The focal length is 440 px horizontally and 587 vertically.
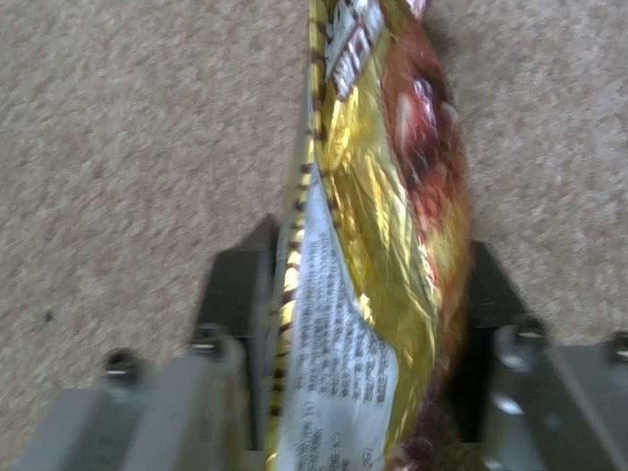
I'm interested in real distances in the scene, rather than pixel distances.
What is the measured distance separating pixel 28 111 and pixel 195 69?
59mm

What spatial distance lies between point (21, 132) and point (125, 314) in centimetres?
6.3

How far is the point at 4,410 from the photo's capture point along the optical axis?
127 mm

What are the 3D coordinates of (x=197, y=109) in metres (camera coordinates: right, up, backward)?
(-0.038, 0.031, -0.142)

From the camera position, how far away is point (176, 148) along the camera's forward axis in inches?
5.49

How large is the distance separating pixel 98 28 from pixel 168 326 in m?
0.083

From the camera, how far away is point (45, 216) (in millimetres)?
138

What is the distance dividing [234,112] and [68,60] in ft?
0.199

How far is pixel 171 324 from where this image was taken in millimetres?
129

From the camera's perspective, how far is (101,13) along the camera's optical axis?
14.9 centimetres

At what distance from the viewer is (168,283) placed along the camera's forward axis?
132mm

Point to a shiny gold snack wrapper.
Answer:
(381, 187)

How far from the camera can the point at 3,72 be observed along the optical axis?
0.148 m

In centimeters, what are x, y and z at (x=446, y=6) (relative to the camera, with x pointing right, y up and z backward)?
(4.3, 5.6, -14.1)

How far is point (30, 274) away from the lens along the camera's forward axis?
13.5 cm
